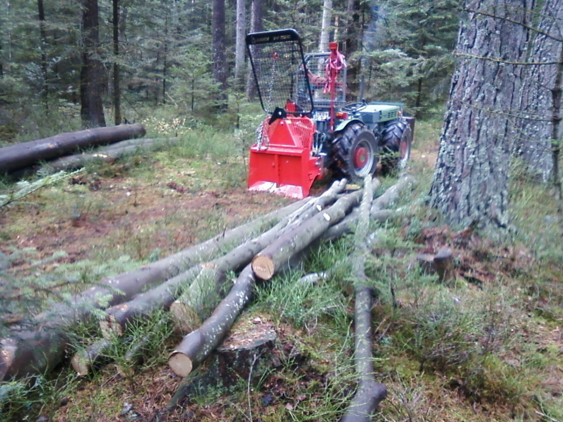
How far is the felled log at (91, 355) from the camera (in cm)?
278.5
